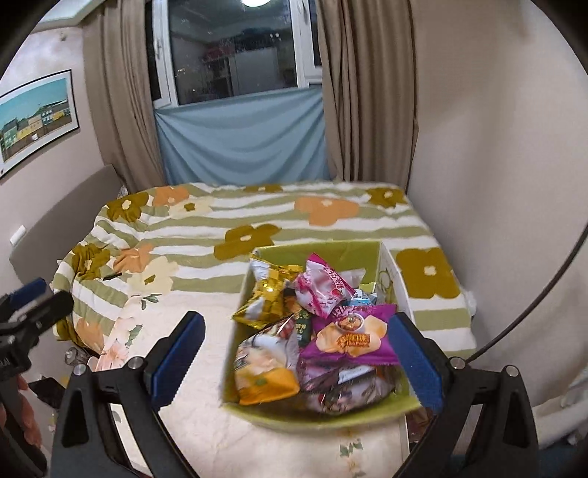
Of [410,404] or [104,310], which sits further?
[104,310]

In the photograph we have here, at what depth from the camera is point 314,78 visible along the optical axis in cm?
118.6

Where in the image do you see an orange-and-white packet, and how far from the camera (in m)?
(264,372), 0.214 m

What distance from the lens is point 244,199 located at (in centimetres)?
120.4

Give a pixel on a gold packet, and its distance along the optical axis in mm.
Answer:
(265, 298), 301 mm

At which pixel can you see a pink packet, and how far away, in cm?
(323, 290), 32.1 cm

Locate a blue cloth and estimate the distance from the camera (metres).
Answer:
[241, 143], 1.463 metres

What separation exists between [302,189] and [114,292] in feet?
3.653

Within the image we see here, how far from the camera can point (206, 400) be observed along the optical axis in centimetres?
30.3

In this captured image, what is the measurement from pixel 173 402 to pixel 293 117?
5.073ft

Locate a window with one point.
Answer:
(234, 54)

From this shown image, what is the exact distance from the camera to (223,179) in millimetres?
1616

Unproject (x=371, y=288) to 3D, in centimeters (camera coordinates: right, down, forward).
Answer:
(16.3, 10.4, 45.3)

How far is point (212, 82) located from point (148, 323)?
4.938 ft

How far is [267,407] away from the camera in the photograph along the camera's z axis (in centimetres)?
22.9

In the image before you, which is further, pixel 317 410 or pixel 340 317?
pixel 340 317

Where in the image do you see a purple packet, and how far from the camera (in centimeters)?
(352, 337), 25.6 centimeters

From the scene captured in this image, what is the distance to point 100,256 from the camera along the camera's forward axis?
2.800 ft

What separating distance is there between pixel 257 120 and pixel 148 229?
0.979 metres

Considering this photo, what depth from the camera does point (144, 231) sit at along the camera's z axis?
1.095 metres

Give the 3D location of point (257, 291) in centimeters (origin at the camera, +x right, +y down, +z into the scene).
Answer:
(-5.3, 7.5, 31.8)

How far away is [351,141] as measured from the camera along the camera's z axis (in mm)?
1273

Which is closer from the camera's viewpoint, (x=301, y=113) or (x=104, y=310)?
(x=104, y=310)
